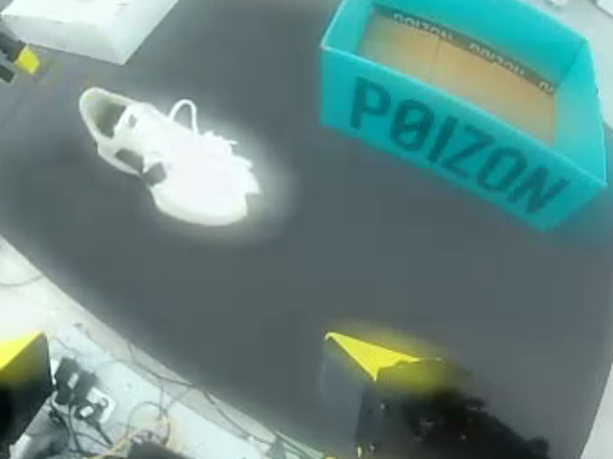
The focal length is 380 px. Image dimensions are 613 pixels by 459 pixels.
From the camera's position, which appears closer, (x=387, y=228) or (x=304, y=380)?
(x=304, y=380)

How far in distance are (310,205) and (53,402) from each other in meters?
1.071

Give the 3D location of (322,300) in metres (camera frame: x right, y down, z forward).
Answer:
(0.023, 0.089, 0.479)

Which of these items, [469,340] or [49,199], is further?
[49,199]

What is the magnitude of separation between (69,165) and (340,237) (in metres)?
0.447

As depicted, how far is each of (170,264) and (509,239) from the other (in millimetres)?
486

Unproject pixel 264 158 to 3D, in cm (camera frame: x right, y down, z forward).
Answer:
(-5.9, -10.2, 54.1)

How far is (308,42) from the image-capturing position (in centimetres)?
61.6

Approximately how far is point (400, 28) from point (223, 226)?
18.93 inches

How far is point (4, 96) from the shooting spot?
0.589 metres

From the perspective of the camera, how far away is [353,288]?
484 millimetres

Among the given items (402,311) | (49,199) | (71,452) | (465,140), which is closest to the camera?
(465,140)

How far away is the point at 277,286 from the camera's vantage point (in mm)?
482

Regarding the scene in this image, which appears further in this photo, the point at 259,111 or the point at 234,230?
the point at 259,111

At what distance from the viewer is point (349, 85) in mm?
457

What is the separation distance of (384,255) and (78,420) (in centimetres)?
106.2

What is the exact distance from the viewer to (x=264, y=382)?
1.458 ft

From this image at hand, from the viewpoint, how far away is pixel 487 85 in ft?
1.922

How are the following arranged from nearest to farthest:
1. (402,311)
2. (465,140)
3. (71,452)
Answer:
(465,140) → (402,311) → (71,452)

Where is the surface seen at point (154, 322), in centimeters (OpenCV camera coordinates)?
(-19.2, 12.5, 46.1)

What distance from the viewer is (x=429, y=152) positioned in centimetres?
49.9

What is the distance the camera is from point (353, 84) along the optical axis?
1.481 feet

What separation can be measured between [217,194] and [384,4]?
0.485m
